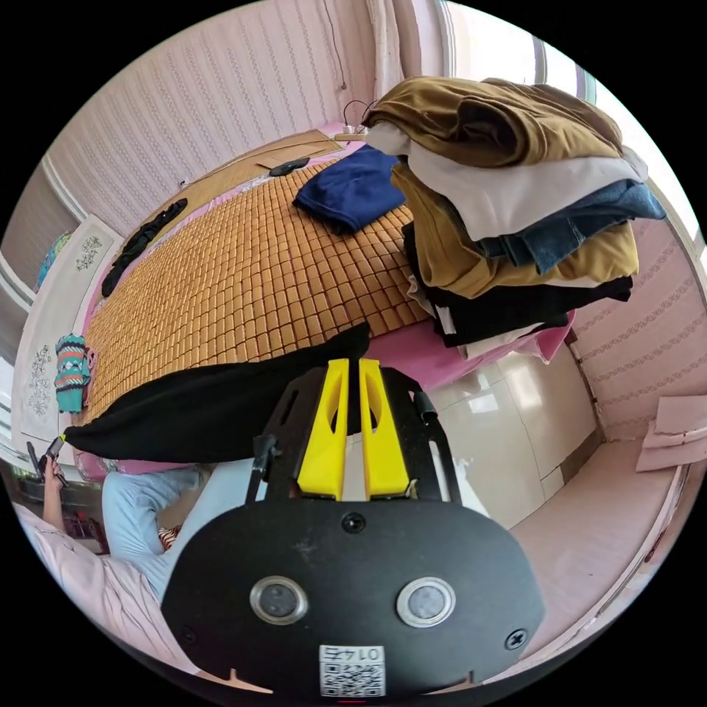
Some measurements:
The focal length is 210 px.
**does the camera sit more than 200 millimetres from the surface at (188, 312)**
yes

**Please compute the straight-line distance between the surface at (412, 460) and the surface at (271, 269). Give it in millimetres. Say it as you would aloud.**
four hundred eighty-two millimetres

**am i right that the surface at (277, 344) is further from camera than the surface at (332, 210)**
no

**Need depth of the surface at (271, 269) from the camera. Give it in millimetres. Say it as you would aloud.**
four hundred twenty-two millimetres

**In this picture, how far from the camera is the surface at (412, 460) in millimetres? Say it as you would aloud.**
sixty-five millimetres

**What's the 3D distance the surface at (454, 426) to the surface at (332, 210) in millimetres? Say it as you would aloud.**
eight hundred sixty-seven millimetres

**depth from camera for the surface at (454, 426)
Give it in millimetres. Say it as you would aloud.**
seven hundred eighty-nine millimetres

